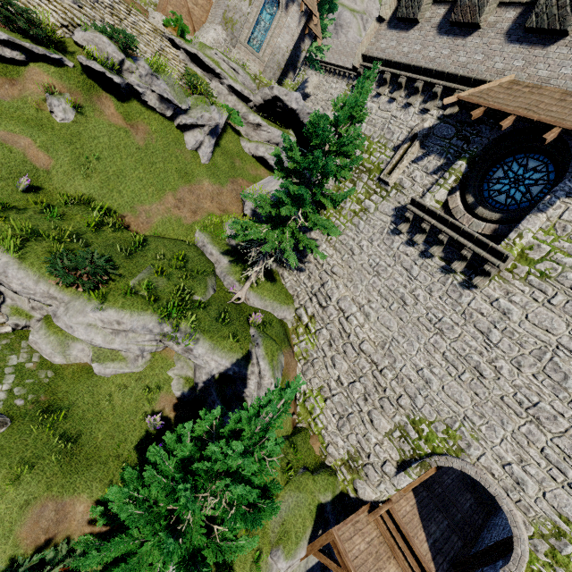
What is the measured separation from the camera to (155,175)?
15.9 meters

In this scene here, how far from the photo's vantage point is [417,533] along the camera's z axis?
34.7ft

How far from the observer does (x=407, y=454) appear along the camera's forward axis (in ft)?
35.2

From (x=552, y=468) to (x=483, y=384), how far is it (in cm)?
252

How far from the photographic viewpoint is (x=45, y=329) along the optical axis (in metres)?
10.2

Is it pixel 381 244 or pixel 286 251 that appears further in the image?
pixel 381 244

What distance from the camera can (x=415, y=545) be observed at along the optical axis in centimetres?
1006

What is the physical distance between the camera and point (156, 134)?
53.8 feet

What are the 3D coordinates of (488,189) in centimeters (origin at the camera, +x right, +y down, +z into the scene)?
(759, -364, 1073)

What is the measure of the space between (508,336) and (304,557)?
1033 centimetres

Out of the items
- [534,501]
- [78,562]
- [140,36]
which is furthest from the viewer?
[140,36]

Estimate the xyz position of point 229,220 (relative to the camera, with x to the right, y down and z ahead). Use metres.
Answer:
(-3.40, -3.93, 17.11)

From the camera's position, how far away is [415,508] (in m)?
11.4

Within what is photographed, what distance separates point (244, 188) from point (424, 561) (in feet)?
65.8

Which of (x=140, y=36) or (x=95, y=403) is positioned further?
(x=140, y=36)

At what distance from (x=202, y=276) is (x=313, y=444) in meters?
9.00

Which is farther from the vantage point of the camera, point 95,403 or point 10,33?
point 10,33

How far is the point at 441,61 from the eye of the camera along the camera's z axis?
11461 millimetres

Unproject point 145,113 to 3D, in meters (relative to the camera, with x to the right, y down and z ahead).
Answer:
(-7.94, -9.76, 16.14)

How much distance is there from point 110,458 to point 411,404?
1049 cm

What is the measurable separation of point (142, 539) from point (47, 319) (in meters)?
8.07

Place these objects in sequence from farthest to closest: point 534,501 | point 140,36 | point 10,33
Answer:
1. point 140,36
2. point 10,33
3. point 534,501

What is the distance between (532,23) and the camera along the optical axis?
29.9 ft
